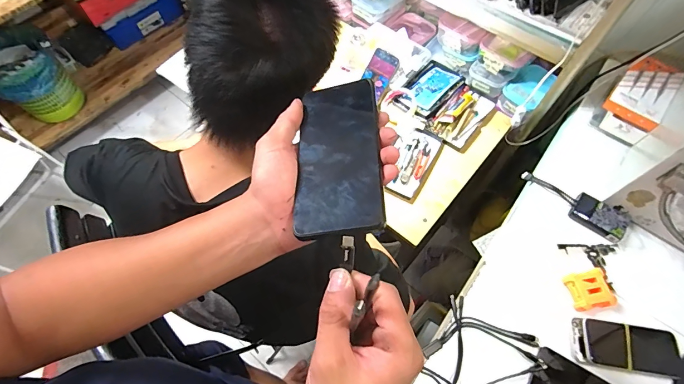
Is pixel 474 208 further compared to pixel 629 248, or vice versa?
pixel 474 208

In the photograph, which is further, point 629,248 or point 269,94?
point 629,248

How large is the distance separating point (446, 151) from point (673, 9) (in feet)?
1.835

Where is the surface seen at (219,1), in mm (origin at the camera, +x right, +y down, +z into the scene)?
(-140, -218, 406)

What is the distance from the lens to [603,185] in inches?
29.06

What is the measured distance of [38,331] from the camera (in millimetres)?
292

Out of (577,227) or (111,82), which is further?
(111,82)

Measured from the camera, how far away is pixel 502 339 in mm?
616

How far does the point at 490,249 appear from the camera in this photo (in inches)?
27.13

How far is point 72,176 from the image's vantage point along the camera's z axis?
62.0cm

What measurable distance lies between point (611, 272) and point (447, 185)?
0.354m

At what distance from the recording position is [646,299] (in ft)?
2.069

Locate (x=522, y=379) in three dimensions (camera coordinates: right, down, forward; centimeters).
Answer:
(29.4, 30.6, 57.8)

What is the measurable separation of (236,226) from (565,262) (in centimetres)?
62.4

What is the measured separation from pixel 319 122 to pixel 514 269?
527mm

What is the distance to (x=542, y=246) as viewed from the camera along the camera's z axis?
26.52 inches

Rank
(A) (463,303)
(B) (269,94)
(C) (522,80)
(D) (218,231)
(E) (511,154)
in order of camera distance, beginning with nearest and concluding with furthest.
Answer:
1. (D) (218,231)
2. (B) (269,94)
3. (A) (463,303)
4. (C) (522,80)
5. (E) (511,154)

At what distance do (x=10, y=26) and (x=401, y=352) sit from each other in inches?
80.15

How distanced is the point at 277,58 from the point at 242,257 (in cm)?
24.1

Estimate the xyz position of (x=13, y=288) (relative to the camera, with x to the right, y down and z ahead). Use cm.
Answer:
(-27.4, 8.0, 29.6)

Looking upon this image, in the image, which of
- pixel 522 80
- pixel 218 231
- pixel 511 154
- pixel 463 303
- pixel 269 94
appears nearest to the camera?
pixel 218 231

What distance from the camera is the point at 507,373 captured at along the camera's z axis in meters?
0.586

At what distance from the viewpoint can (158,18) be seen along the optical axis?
5.874ft
